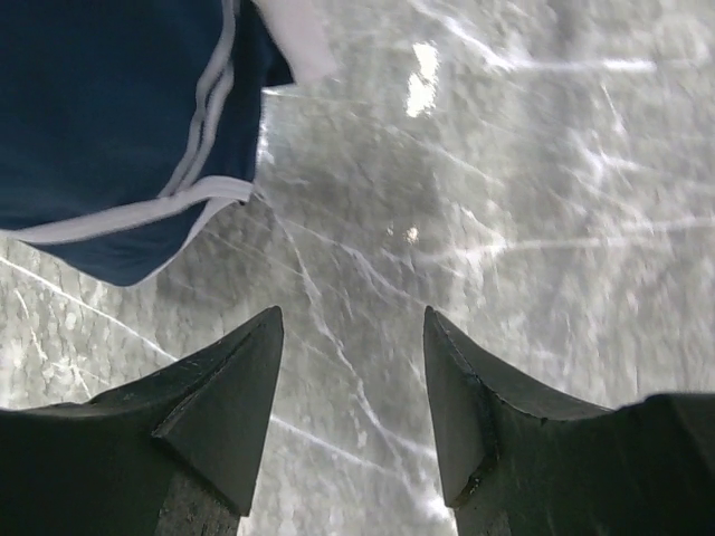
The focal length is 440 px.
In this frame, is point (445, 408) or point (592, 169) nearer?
point (445, 408)

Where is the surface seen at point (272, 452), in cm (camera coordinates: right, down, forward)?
(-5.4, 10.9, 25.3)

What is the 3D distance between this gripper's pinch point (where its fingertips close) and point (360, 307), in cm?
10.9

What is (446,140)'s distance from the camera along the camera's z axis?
26.3cm

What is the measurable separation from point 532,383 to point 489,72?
232mm

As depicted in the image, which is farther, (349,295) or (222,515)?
(349,295)

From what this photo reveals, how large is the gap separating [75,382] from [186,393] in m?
0.233

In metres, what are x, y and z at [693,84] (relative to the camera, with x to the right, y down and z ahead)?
(0.198, -0.110, 0.262)

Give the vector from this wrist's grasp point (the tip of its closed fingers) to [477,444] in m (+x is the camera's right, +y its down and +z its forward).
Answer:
(0.025, 0.012, -0.074)

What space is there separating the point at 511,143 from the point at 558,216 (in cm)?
5.2

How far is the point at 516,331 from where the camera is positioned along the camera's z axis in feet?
0.836

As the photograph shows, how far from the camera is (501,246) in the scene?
0.258 m

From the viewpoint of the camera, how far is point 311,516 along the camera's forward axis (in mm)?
250

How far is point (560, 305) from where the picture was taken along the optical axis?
25.5cm

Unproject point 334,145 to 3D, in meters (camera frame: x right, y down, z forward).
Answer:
(-0.019, -0.072, 0.265)

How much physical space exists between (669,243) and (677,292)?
28 mm

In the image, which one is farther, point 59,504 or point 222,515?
point 222,515

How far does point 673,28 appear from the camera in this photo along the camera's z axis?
264 mm

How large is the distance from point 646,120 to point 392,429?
9.38 inches

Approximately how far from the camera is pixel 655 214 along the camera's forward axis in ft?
0.844

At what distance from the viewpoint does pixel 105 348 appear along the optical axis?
25.9cm

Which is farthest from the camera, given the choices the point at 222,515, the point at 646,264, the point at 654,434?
the point at 646,264

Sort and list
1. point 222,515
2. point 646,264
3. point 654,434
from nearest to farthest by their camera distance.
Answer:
point 654,434 → point 222,515 → point 646,264

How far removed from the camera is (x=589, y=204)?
10.18 inches

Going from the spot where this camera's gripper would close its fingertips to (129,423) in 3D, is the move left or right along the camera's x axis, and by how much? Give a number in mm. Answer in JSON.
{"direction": "left", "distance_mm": 26}

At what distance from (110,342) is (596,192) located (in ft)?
0.994

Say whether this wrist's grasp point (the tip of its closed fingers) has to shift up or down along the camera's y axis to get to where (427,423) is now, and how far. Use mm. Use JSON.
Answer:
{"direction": "down", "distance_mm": 73}
